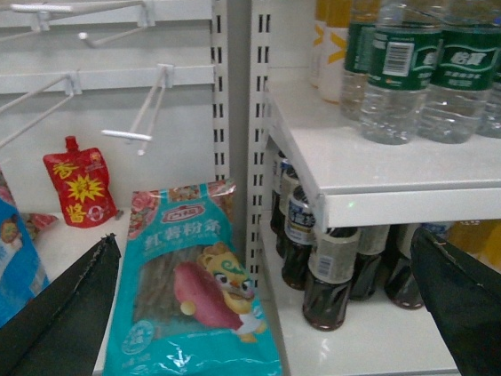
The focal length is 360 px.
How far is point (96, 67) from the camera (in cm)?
57.2
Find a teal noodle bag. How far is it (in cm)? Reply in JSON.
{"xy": [189, 317], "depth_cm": 43.6}
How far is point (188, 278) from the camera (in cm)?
48.4
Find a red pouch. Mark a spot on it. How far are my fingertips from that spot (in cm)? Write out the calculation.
Where the fingertips would meet: at (260, 254), depth ≈ 10.0 cm
Red pouch: at (78, 173), depth ≈ 62.1 cm
Forward = object depth − fingertip depth = 62.1 − 10.0 = 52.1 cm
Right of the fingertips ≈ -26.9 cm
Down from the fingertips ≈ -2.2 cm
Distance = √(forward² + right² + down²) = √(52.1² + (-26.9)² + (-2.2)²) = 58.7 cm
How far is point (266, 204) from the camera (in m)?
0.756
